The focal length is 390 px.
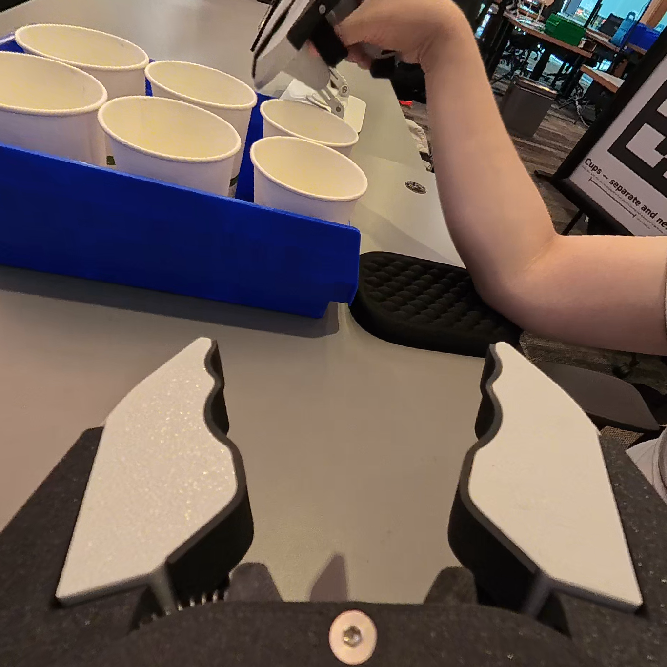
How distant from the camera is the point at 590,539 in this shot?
6.1cm

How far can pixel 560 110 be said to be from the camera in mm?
4863

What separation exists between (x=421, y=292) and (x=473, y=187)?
10.8cm

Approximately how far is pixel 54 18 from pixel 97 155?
2.349ft

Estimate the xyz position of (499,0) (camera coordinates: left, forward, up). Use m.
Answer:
(-1.582, 3.833, 3.097)

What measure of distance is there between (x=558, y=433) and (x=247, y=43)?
118.8 centimetres

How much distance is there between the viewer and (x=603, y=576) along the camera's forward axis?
55mm

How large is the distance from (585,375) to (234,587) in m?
0.65

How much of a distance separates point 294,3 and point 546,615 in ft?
1.51

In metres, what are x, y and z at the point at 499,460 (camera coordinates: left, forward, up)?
(-0.034, 0.076, -0.026)

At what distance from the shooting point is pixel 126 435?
0.09m

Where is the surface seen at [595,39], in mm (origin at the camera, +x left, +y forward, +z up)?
(-2567, 3876, 2827)

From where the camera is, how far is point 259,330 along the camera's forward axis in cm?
33.3

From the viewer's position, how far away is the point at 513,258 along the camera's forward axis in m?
0.37

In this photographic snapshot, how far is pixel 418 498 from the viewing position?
25.8 cm

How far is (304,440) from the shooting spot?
27.0cm

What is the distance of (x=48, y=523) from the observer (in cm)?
6.7
